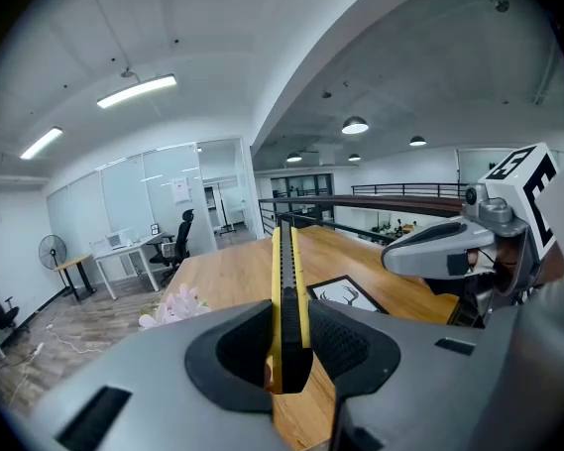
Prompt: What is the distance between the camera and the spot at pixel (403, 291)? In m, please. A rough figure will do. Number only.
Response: 0.3

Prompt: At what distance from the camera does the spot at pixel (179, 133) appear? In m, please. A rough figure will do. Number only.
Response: 2.4

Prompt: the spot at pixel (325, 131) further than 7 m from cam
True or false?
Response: False

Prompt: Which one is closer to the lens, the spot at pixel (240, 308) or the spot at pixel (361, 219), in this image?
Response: spot at pixel (240, 308)

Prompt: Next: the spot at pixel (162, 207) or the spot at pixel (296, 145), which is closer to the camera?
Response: spot at pixel (162, 207)

